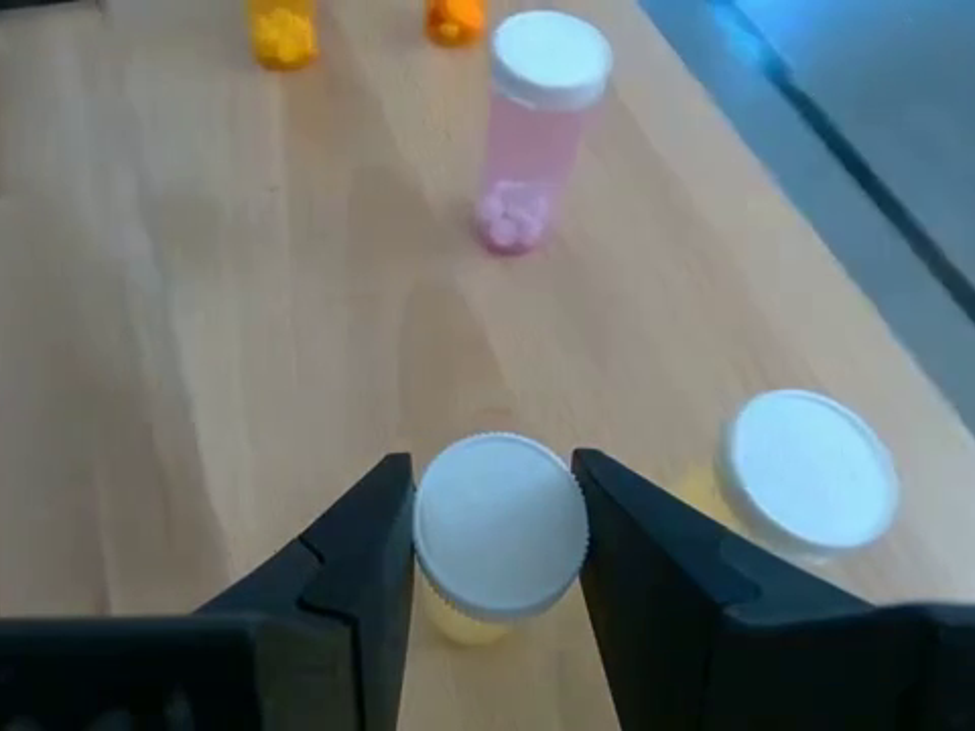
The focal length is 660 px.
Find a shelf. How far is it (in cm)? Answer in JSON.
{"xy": [139, 305], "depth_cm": 34.7}
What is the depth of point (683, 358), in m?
0.185
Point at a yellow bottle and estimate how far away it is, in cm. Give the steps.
Pixel: (496, 547)
Opposite edges: (484, 432), (516, 623)
Span in the image = √((516 − 484)² + (623 − 432)²) = 194 px
Actual span ≈ 2.6 cm
Depth = focal length × actual span ÷ span in the image = 660 × 2.6 ÷ 194 = 8.8 cm
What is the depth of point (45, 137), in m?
0.397
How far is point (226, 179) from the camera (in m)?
0.201
